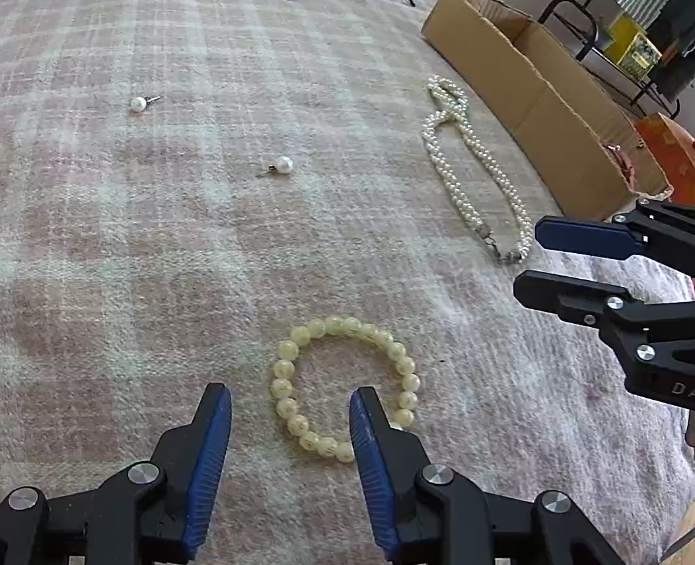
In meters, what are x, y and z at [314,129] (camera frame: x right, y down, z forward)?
(-0.017, -0.086, 0.219)

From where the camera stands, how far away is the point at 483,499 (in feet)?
0.22

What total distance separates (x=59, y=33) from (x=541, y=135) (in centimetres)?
36.4

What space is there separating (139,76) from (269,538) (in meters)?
0.24

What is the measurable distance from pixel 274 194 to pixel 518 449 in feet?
0.56

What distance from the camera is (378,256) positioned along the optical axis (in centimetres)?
19.2

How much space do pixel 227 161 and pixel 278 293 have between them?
7.3 centimetres

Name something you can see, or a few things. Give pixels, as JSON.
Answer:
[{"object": "yellow bead bracelet", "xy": [332, 328]}]

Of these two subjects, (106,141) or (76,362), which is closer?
(76,362)

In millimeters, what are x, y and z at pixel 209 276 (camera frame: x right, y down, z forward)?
(-55, -3, 155)

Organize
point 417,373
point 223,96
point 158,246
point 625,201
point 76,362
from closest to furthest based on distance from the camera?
point 76,362, point 158,246, point 417,373, point 223,96, point 625,201

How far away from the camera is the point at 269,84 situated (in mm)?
226

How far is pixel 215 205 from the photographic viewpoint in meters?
0.17

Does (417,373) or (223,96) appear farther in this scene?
(223,96)

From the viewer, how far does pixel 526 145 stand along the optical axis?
0.983ft

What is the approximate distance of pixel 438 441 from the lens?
6.41 inches

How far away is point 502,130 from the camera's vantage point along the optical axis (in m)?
0.31

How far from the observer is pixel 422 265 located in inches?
7.93
